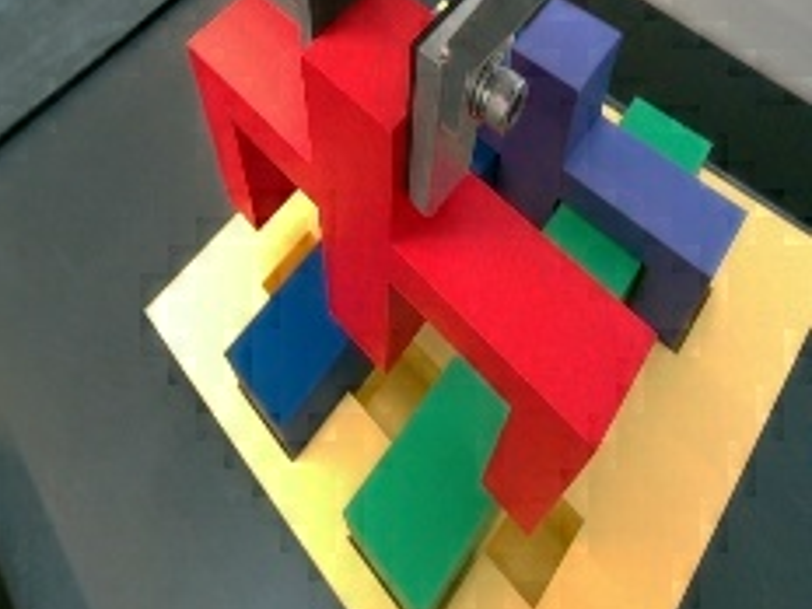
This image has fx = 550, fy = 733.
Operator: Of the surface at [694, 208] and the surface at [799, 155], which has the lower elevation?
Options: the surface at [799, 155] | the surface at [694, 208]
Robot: the surface at [799, 155]
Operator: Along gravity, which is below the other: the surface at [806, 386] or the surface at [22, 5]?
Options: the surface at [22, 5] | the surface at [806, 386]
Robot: the surface at [806, 386]
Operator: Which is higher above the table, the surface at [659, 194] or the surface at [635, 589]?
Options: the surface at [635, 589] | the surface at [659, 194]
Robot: the surface at [659, 194]
